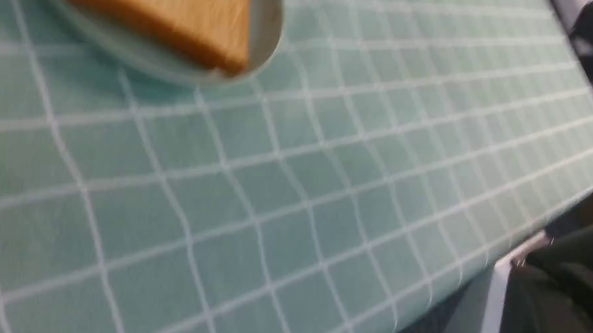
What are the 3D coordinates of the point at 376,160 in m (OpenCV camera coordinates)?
(0.063, -0.005, 0.476)

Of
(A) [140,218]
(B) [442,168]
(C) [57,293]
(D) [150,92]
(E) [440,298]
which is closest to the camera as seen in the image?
(C) [57,293]

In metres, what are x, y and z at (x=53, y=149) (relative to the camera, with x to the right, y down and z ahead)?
(-0.121, -0.009, 0.305)

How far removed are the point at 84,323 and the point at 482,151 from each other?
1.407 feet

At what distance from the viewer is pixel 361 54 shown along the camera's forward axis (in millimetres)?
520

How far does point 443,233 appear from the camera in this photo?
1.620 feet

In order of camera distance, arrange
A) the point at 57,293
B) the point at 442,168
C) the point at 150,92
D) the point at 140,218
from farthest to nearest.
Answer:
the point at 442,168 → the point at 150,92 → the point at 140,218 → the point at 57,293

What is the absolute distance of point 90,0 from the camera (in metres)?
0.319

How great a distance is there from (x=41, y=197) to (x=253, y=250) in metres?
0.123

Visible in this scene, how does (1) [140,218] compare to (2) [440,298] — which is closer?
(1) [140,218]

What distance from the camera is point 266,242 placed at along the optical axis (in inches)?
14.60

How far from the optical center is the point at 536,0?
88.1cm

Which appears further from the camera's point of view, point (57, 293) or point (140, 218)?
point (140, 218)

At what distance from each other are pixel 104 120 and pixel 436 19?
1.386 ft

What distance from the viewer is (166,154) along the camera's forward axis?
0.349 meters

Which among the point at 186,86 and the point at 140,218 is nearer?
the point at 140,218

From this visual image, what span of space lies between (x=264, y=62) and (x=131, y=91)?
0.101 meters

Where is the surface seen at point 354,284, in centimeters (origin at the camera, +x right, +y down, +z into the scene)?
(3.9, 7.9, 40.4)

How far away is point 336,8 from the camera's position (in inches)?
20.37

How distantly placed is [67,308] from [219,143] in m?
0.138

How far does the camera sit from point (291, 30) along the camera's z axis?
18.43 inches

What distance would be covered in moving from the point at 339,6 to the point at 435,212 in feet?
0.639

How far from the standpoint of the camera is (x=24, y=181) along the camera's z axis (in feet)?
0.948
